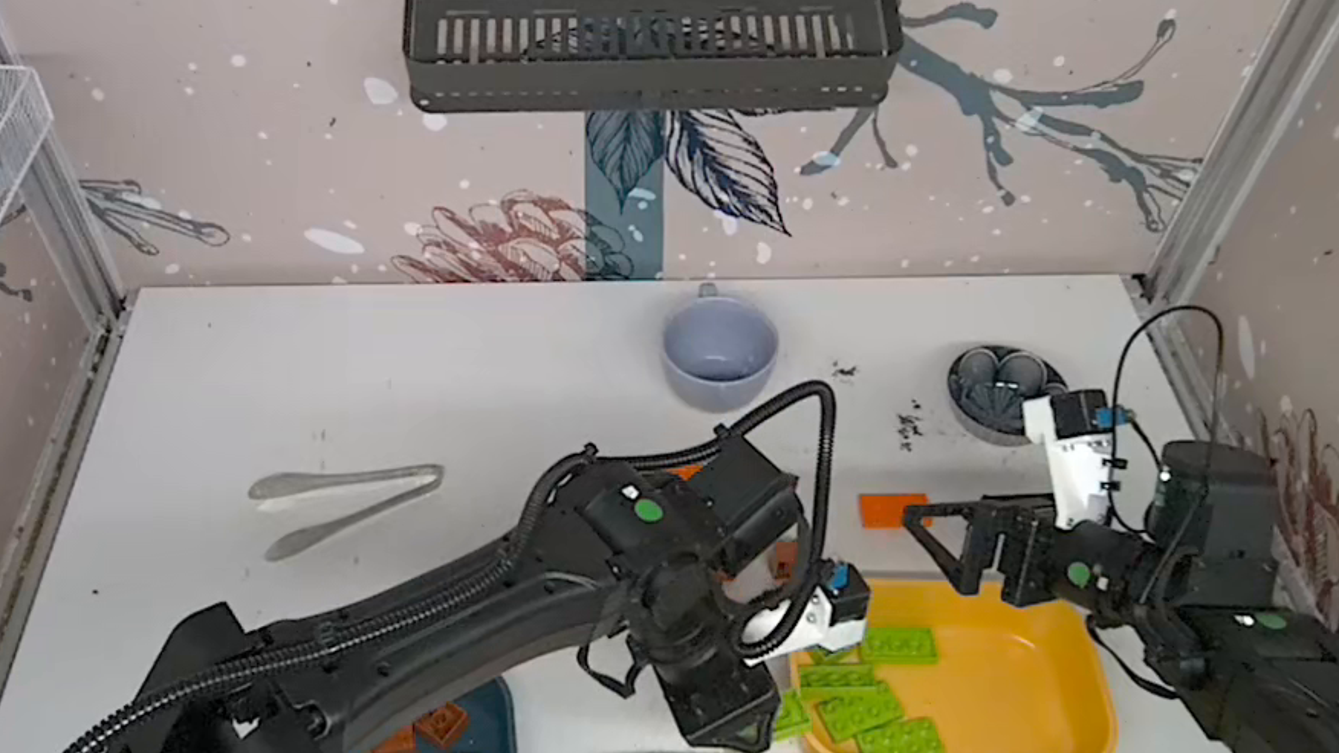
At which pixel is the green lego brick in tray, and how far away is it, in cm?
(847, 720), 90.4 cm
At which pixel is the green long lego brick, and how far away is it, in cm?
(917, 736), 89.8 cm
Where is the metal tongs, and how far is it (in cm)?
(431, 474), 108.6 cm
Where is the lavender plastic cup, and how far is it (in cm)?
(720, 350), 115.3 cm
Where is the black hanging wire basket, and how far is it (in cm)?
(521, 31), 110.4 cm
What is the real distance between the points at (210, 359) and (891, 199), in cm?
77.4
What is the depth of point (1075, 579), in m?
0.736
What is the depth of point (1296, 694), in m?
0.567
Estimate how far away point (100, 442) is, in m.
1.133
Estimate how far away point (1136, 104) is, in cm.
110.9
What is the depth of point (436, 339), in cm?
125.6
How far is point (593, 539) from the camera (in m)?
0.571
